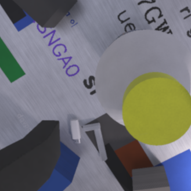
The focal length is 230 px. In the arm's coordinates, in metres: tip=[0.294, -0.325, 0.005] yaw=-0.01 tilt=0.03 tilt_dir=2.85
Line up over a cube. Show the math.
Cube: at (150, 180)
Going straight down, the gripper lands at: (133, 125)
Offset right in the picture ≈ 0.031 m
Offset up in the picture ≈ -0.123 m
Picture right, in the arm's axes = (cos(yaw), sin(yaw)) = (cos(-0.01), sin(-0.01)) = (1.000, -0.010)
Picture up, in the arm's axes = (-sin(yaw), cos(yaw)) = (0.010, 1.000)
Move = offset right × picture right + offset up × picture up = 0.031 × (1.000, -0.010) + (-0.123) × (0.010, 1.000) = (0.030, -0.123) m
Target = tip + move = (0.294, -0.325) + (0.030, -0.123) = (0.324, -0.448) m
Distance to move = √(0.030² + (-0.123)²) = 0.127 m
Lined up before the move (within 0.02 m)? 0.127 ≥ 0.02, so no
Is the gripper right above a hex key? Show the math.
Hex key: at (98, 138)
Going straight down, the gripper lands at: (133, 125)
Offset right in the picture ≈ -0.036 m
Offset up in the picture ≈ -0.078 m
Picture right, in the arm's axes = (cos(yaw), sin(yaw)) = (cos(-0.01), sin(-0.01)) = (1.000, -0.010)
Picture up, in the arm's axes = (-sin(yaw), cos(yaw)) = (0.010, 1.000)
Move = offset right × picture right + offset up × picture up = -0.036 × (1.000, -0.010) + (-0.078) × (0.010, 1.000) = (-0.037, -0.078) m
Target = tip + move = (0.294, -0.325) + (-0.037, -0.078) = (0.257, -0.403) m
Distance to move = √((-0.037)² + (-0.078)²) = 0.086 m
Lined up (within 0.02 m)? 0.086 ≥ 0.02, so no
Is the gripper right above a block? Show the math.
Block: at (44, 2)
Going straight down, the gripper lands at: (133, 125)
Offset right in the picture ≈ -0.087 m
Offset up in the picture ≈ 0.080 m
Picture right, in the arm's axes = (cos(yaw), sin(yaw)) = (cos(-0.01), sin(-0.01)) = (1.000, -0.010)
Picture up, in the arm's axes = (-sin(yaw), cos(yaw)) = (0.010, 1.000)
Move = offset right × picture right + offset up × picture up = -0.087 × (1.000, -0.010) + 0.080 × (0.010, 1.000) = (-0.086, 0.081) m
Target = tip + move = (0.294, -0.325) + (-0.086, 0.081) = (0.208, -0.244) m
Distance to move = √((-0.086)² + 0.081²) = 0.118 m
Lined up (within 0.02 m)? 0.118 ≥ 0.02, so no
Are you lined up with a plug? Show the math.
Plug: at (75, 130)
Going straight down, the gripper lands at: (133, 125)
Offset right in the picture ≈ -0.065 m
Offset up in the picture ≈ -0.070 m
Picture right, in the arm's axes = (cos(yaw), sin(yaw)) = (cos(-0.01), sin(-0.01)) = (1.000, -0.010)
Picture up, in the arm's axes = (-sin(yaw), cos(yaw)) = (0.010, 1.000)
Move = offset right × picture right + offset up × picture up = -0.065 × (1.000, -0.010) + (-0.070) × (0.010, 1.000) = (-0.066, -0.069) m
Target = tip + move = (0.294, -0.325) + (-0.066, -0.069) = (0.228, -0.394) m
Distance to move = √((-0.066)² + (-0.069)²) = 0.095 m
Lined up (within 0.02 m)? 0.095 ≥ 0.02, so no
